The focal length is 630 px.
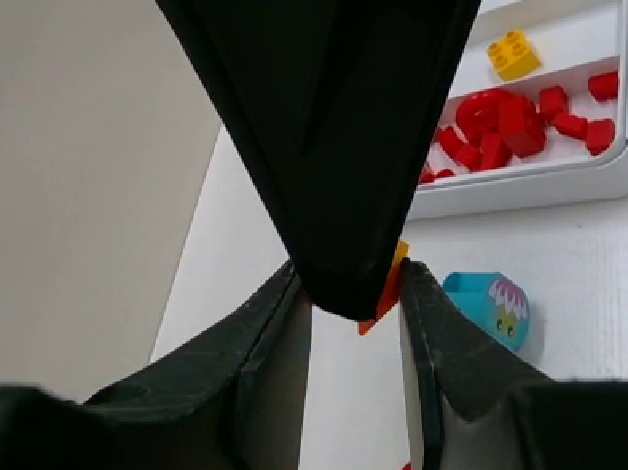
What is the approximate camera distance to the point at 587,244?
39.4 cm

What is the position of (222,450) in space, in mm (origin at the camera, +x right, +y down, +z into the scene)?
(-10, 23, 70)

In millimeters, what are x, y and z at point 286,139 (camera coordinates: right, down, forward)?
(-5, -18, 120)

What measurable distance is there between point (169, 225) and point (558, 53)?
444 mm

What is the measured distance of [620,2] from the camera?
439mm

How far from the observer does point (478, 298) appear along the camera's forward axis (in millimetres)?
364

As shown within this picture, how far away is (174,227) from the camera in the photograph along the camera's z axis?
712mm

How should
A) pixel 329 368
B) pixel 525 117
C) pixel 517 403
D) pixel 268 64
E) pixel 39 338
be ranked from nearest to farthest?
pixel 517 403, pixel 268 64, pixel 525 117, pixel 329 368, pixel 39 338

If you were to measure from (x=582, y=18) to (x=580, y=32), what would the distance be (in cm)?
1.4

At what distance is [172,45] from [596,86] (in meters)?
0.497

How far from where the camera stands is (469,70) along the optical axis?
52.0cm

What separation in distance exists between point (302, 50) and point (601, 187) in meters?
0.328

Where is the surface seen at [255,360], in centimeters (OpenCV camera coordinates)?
(-0.8, 1.8, 9.0)

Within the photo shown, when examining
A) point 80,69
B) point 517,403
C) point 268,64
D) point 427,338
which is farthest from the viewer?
point 80,69

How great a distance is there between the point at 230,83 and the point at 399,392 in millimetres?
370

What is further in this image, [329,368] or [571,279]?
[329,368]

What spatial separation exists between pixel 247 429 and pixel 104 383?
59.7 centimetres

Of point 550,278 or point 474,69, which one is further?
point 474,69

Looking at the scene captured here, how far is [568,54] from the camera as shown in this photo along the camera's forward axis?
0.453m

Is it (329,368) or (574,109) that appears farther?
(329,368)

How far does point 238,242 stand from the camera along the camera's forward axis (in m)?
0.651

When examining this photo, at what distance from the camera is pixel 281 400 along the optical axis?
107mm

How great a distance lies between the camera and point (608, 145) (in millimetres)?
384
